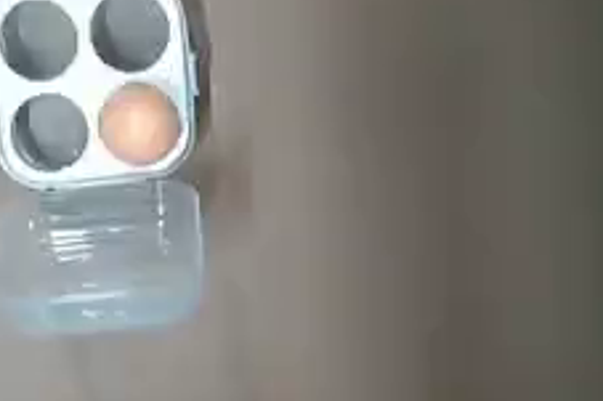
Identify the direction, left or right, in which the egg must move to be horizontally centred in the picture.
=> right
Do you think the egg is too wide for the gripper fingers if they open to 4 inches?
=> No
